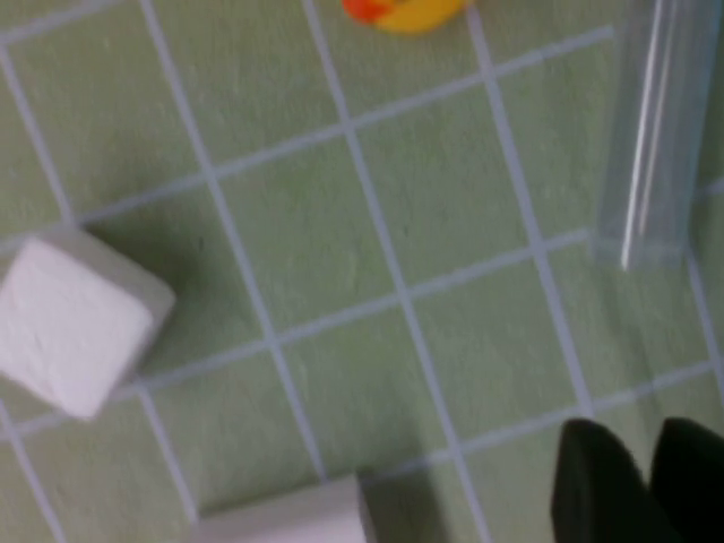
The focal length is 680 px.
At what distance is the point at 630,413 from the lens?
20.3 centimetres

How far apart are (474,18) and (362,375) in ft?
0.34

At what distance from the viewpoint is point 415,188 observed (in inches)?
7.48

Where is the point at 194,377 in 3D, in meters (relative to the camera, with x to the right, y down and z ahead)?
(-0.045, 0.028, 0.195)

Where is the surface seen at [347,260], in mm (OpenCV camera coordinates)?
(-1, -5, 192)

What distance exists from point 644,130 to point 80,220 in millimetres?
156

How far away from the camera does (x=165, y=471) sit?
0.20 m

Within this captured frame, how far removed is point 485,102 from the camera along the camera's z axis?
0.19 meters

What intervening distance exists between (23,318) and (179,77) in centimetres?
7.3

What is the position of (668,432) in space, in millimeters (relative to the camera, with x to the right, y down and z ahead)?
(50, 24, 109)

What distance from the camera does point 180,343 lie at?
19.3 cm

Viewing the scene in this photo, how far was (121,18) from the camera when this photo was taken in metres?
0.18

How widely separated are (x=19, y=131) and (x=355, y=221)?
0.09 metres

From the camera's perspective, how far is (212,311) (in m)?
0.19

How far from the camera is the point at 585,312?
0.20 m

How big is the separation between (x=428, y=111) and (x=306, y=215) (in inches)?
1.73

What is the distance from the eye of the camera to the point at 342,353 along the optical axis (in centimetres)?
19.6

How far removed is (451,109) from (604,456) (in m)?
0.12
